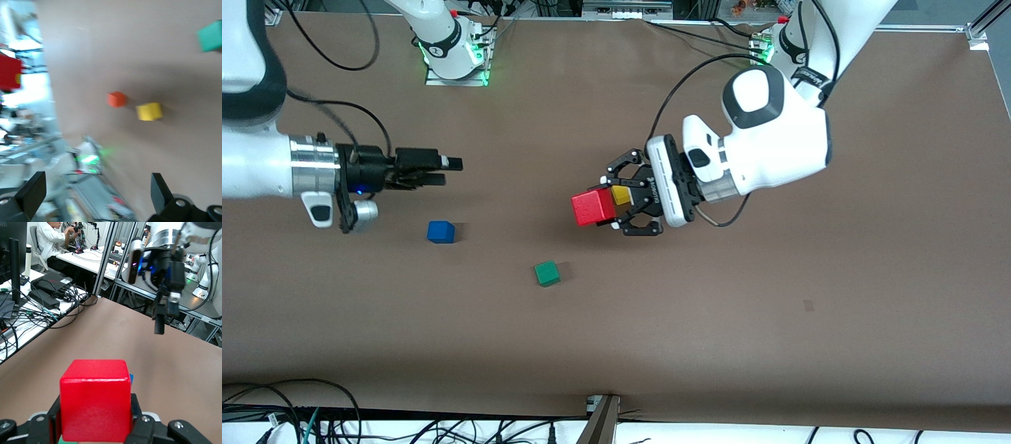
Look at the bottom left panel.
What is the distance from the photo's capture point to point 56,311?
1071mm

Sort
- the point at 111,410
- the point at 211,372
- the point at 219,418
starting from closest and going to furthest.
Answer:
1. the point at 111,410
2. the point at 219,418
3. the point at 211,372

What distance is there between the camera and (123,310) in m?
1.372

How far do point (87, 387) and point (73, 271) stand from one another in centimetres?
262.8

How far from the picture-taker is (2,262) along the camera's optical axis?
0.886 meters

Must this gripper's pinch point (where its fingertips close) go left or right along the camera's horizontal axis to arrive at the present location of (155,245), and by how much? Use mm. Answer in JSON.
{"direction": "right", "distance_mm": 124}

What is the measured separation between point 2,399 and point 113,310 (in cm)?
92.4

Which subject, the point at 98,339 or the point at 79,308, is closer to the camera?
the point at 98,339

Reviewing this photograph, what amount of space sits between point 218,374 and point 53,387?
0.925 m

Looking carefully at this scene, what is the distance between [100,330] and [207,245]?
2.303 feet

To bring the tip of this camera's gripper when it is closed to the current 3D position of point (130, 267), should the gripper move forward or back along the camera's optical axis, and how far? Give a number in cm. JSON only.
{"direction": "forward", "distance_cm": 27.6}

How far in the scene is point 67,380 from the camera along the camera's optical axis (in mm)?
122

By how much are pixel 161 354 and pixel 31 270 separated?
120.4 cm

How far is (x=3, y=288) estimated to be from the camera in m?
1.056

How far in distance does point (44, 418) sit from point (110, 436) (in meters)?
0.048

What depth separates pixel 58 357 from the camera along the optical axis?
30.17 inches

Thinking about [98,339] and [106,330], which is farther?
[106,330]

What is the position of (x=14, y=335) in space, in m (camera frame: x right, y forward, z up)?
(-0.426, 0.781, -0.013)

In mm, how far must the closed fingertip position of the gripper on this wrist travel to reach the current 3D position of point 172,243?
407

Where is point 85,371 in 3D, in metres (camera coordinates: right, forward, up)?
(-0.019, 0.136, -0.029)

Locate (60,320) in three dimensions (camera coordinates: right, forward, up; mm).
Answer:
(-288, 1005, 71)

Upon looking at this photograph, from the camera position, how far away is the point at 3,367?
645mm

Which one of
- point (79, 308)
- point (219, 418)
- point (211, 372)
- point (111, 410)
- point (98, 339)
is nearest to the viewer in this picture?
point (111, 410)

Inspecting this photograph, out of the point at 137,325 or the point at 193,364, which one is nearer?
the point at 193,364

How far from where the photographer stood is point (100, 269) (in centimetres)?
137.3

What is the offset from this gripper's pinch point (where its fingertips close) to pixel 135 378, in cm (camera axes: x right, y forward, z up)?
(12.1, 64.2, -14.3)

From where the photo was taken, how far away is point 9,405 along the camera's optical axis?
1.771ft
